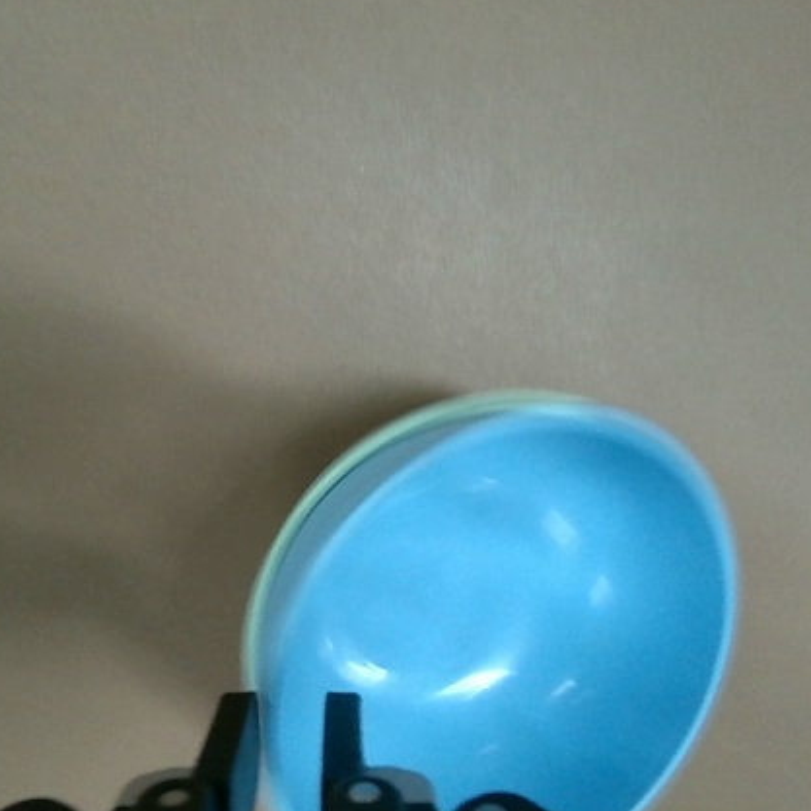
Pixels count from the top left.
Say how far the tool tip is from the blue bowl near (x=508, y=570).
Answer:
10 centimeters
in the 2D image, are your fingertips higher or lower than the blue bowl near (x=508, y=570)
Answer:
lower
